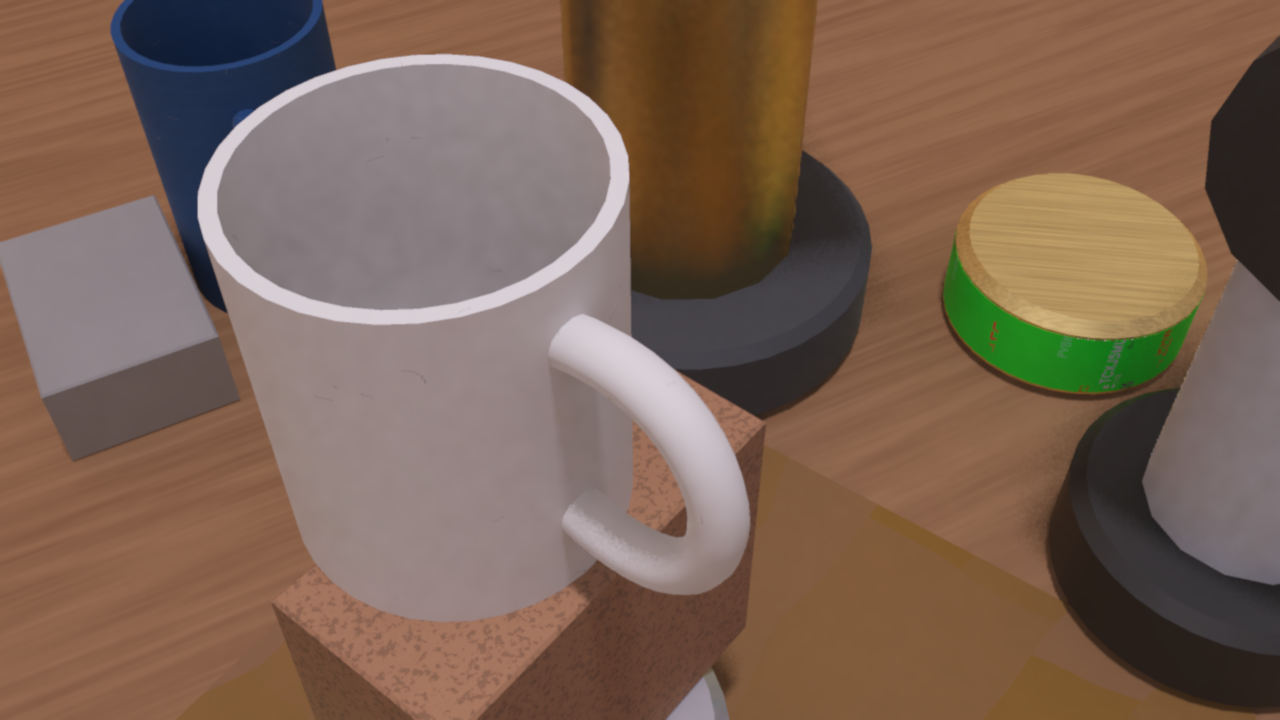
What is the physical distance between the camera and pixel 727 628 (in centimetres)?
32.9

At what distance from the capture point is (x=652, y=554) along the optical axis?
0.224m

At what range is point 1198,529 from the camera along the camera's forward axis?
0.350 meters

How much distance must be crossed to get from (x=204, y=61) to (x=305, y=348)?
30.2 centimetres

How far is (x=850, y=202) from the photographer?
0.462 metres

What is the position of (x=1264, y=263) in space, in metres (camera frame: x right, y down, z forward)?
(0.134, -0.021, 0.278)

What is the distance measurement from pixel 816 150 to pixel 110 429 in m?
0.295

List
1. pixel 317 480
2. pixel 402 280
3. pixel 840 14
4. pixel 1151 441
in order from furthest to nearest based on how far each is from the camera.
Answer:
pixel 840 14, pixel 1151 441, pixel 402 280, pixel 317 480

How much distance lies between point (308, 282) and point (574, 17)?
154 millimetres

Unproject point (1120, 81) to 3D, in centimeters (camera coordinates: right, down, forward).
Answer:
(21.3, -12.3, 57.5)

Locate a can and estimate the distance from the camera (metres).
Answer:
[1073,283], 0.434 metres

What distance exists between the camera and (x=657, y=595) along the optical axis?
0.912 ft

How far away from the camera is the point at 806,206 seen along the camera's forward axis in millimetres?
461

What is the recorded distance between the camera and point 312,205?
244 mm

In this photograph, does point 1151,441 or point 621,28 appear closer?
point 621,28

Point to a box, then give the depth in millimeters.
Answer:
(114, 326), 426 millimeters

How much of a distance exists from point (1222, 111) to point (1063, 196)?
0.202 m

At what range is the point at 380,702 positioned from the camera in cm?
24.2

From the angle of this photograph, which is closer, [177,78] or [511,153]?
[511,153]
